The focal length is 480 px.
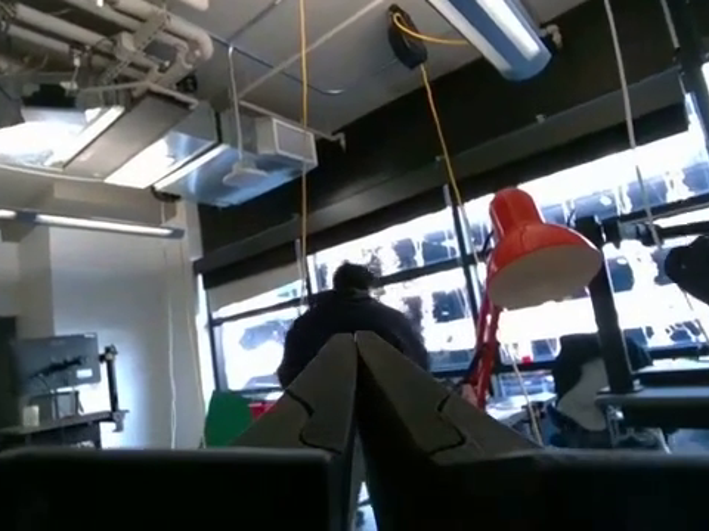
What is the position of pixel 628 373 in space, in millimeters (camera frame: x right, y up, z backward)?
(590, -236, -1080)

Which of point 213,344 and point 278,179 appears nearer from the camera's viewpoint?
point 278,179

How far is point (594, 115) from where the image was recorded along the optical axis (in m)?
2.987

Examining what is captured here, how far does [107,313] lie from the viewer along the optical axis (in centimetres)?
404.3

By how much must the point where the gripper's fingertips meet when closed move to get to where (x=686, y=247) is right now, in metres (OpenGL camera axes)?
(0.455, 0.045, -0.588)

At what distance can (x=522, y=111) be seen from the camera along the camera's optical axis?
320.9 cm

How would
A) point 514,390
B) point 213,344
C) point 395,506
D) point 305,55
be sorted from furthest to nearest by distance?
1. point 213,344
2. point 514,390
3. point 305,55
4. point 395,506

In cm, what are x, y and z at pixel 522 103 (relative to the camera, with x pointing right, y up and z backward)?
(107.9, 105.1, -320.9)

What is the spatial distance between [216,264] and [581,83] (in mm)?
3482

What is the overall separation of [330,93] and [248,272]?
77.91 inches

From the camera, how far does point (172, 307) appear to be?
4.582 m

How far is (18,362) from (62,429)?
48.2 centimetres

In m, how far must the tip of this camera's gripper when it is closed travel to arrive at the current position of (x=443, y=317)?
3.551

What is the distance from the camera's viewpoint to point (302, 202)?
13.799ft

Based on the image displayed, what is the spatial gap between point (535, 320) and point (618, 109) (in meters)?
1.401

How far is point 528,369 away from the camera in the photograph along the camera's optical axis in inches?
132.71

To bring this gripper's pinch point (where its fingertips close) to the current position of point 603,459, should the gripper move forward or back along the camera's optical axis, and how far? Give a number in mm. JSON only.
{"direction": "back", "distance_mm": 74}

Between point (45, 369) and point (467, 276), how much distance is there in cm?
279.6

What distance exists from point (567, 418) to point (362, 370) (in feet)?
10.347

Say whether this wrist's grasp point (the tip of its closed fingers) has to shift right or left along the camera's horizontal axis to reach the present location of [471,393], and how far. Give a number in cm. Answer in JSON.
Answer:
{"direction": "right", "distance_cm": 17.9}

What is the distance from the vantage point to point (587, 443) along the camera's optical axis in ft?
9.105

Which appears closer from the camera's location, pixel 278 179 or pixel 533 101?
pixel 533 101

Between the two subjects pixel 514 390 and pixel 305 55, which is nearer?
pixel 305 55

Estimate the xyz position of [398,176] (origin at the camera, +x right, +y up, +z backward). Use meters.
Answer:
(0.320, 0.676, -3.675)

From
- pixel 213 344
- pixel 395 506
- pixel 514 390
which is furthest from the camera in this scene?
pixel 213 344

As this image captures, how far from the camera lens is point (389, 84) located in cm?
349.6

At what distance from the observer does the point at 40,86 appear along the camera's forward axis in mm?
2330
